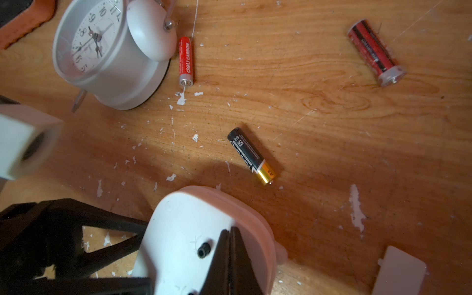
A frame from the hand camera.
Suppose the black-and-gold battery at (249, 154) is dragged straight away from the white alarm. Which way does it move in the camera's view, right or left?
Answer: right
Turn this photo 90° to the right: does the red battery at (389, 72) end up below or above the white alarm?
Answer: below
If this photo were printed on thin paper and held up to a light, would the red battery at (389, 72) look to the left or right of the black-and-gold battery at (249, 154) when seen from the front?
Answer: right
If objects in the photo were listed from top to bottom, which of the red battery at (389, 72) or the black-and-gold battery at (249, 154) would come earlier?
Answer: the red battery
